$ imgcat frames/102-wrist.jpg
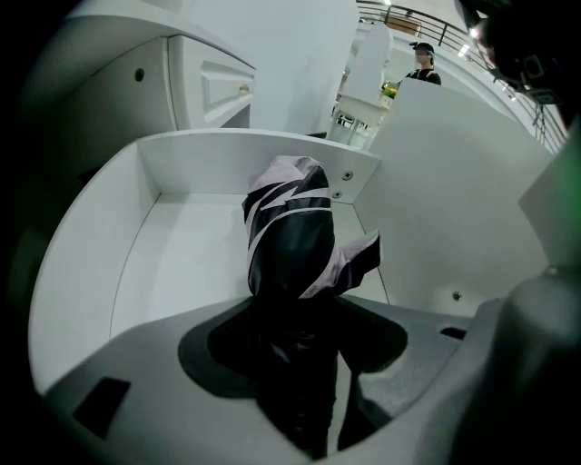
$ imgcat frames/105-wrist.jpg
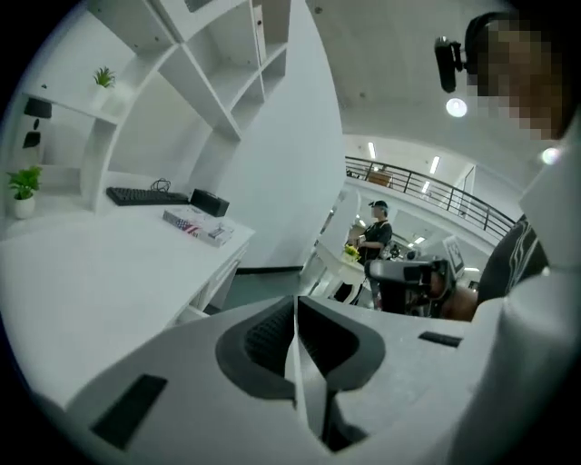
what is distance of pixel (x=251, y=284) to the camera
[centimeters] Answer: 159
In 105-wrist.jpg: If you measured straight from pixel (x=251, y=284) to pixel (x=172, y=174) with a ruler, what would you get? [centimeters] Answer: 140
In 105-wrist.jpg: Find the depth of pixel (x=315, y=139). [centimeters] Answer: 140
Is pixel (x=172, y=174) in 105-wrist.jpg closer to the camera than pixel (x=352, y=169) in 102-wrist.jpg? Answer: no
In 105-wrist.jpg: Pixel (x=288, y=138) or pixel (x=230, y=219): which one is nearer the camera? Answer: pixel (x=230, y=219)
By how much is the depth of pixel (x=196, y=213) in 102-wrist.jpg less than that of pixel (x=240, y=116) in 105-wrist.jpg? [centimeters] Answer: 56
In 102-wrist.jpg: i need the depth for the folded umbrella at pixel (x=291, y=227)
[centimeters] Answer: 10
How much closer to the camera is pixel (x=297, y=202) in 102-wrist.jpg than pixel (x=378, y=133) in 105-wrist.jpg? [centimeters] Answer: 386
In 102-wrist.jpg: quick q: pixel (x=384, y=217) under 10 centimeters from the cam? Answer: no
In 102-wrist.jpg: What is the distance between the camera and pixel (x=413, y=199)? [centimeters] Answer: 13
